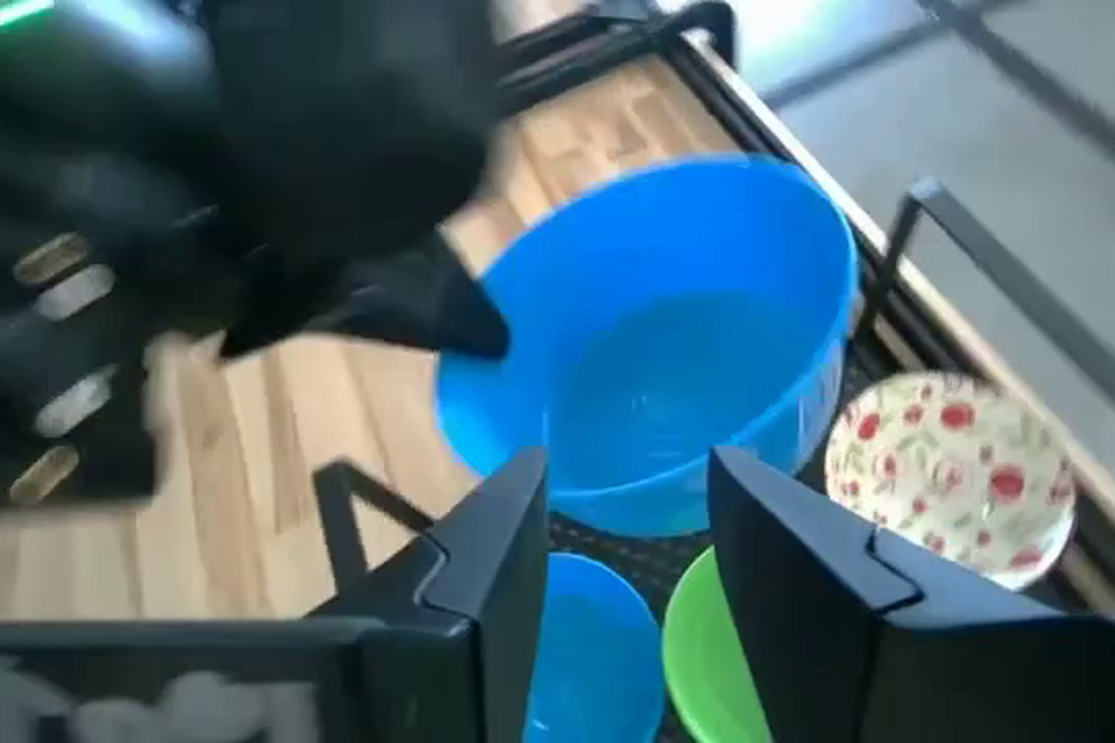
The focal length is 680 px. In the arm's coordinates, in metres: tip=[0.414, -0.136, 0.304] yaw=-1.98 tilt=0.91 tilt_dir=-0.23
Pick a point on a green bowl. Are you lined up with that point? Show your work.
Green bowl: at (696, 644)
Going straight down, the gripper lands at: (721, 679)
Error right in the picture: about -0.012 m
Error up in the picture: about 0.017 m
Picture right, in the arm's axes = (cos(yaw), sin(yaw)) = (cos(-1.98), sin(-1.98)) = (-0.398, -0.917)
Picture up, in the arm's axes = (-sin(yaw), cos(yaw)) = (0.917, -0.398)
Move = error right * picture right + error up * picture up = -0.012 * (-0.398, -0.917) + 0.017 * (0.917, -0.398) = (0.020, 0.004) m
New position = tip + move = (0.414, -0.136) + (0.020, 0.004) = (0.434, -0.132) m
Distance to move = sqrt(0.020^2 + 0.004^2) = 0.02040 m
Lined up (within 0.02 m)? 0.02040 >= 0.02, so no
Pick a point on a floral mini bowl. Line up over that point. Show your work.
Floral mini bowl: at (948, 473)
Going straight down, the gripper lands at: (721, 679)
Error right in the picture: about 0.139 m
Error up in the picture: about 0.106 m
Picture right, in the arm's axes = (cos(yaw), sin(yaw)) = (cos(-1.98), sin(-1.98)) = (-0.398, -0.917)
Picture up, in the arm's axes = (-sin(yaw), cos(yaw)) = (0.917, -0.398)
Move = error right * picture right + error up * picture up = 0.139 * (-0.398, -0.917) + 0.106 * (0.917, -0.398) = (0.042, -0.170) m
New position = tip + move = (0.414, -0.136) + (0.042, -0.170) = (0.456, -0.306) m
Distance to move = sqrt(0.042^2 + (-0.170)^2) = 0.175 m
Lined up before the move (within 0.02 m)? 0.175 >= 0.02, so no
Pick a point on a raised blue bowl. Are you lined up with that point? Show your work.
Raised blue bowl: at (645, 393)
Going straight down, the gripper lands at: (721, 679)
Error right in the picture: about -0.009 m
Error up in the picture: about 0.065 m
Picture right, in the arm's axes = (cos(yaw), sin(yaw)) = (cos(-1.98), sin(-1.98)) = (-0.398, -0.917)
Picture up, in the arm's axes = (-sin(yaw), cos(yaw)) = (0.917, -0.398)
Move = error right * picture right + error up * picture up = -0.009 * (-0.398, -0.917) + 0.065 * (0.917, -0.398) = (0.063, -0.018) m
New position = tip + move = (0.414, -0.136) + (0.063, -0.018) = (0.477, -0.154) m
Distance to move = sqrt(0.063^2 + (-0.018)^2) = 0.066 m
Lined up (within 0.02 m)? 0.066 >= 0.02, so no
